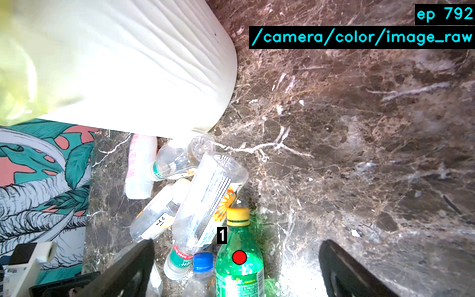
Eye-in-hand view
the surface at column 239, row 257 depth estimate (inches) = 7.9
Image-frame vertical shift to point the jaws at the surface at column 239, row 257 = down
